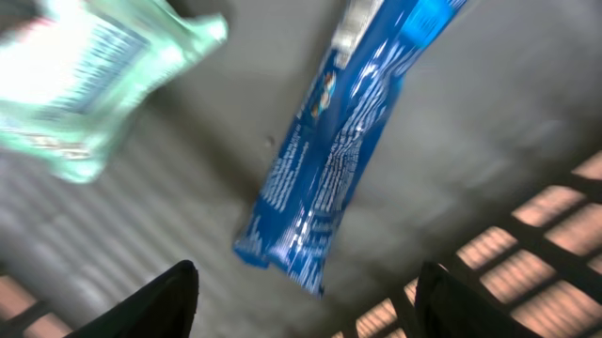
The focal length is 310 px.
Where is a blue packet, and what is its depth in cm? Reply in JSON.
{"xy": [389, 28], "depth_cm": 14.4}
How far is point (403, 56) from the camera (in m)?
0.152
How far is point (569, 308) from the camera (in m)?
0.116
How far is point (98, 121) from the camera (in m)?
0.151
